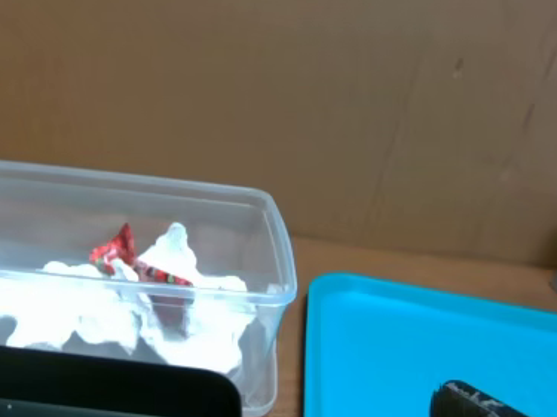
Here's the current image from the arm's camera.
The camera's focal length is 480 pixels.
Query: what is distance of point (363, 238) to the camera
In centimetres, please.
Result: Its depth is about 65.7 cm.
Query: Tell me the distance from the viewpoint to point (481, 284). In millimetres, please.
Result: 612 mm from the camera.
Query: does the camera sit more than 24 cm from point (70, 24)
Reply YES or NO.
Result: YES
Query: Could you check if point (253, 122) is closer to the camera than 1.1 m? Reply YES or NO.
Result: YES
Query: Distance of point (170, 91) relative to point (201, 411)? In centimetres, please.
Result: Roughly 37.7 cm.
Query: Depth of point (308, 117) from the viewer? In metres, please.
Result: Its depth is about 0.586 m.
